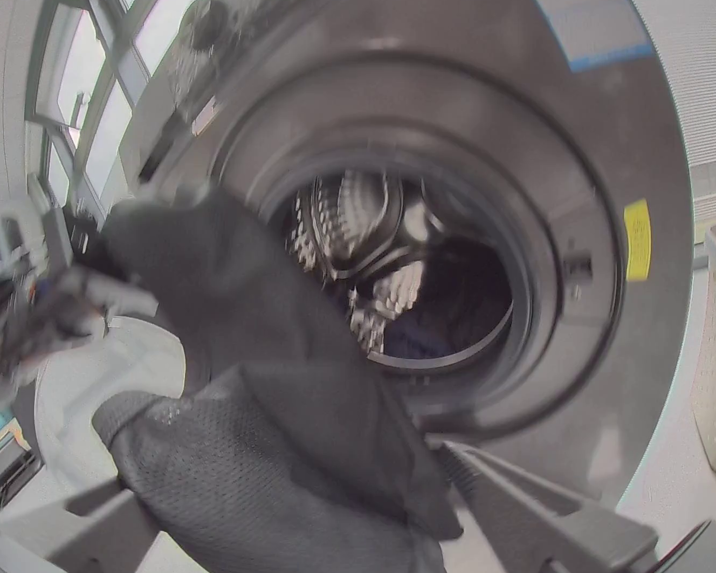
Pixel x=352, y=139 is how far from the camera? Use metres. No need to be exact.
about 0.21 metres

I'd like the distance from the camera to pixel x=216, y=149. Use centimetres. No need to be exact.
about 26 centimetres

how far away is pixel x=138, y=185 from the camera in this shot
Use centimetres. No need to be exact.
about 33 centimetres

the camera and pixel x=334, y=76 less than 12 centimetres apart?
no

